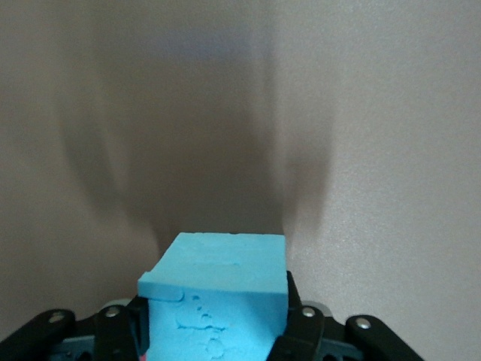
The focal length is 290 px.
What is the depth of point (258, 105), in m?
0.146
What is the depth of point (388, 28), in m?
0.130
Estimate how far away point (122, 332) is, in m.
0.094
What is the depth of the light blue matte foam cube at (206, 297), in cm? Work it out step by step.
Actual span ≈ 5.7 cm
Endpoints: (143, 297), (287, 297)
Span in pixels = 287 - 143 = 144 px
Distance = focal length * actual span / span in pixels = 290 * 5.7 / 144 = 11.5 cm
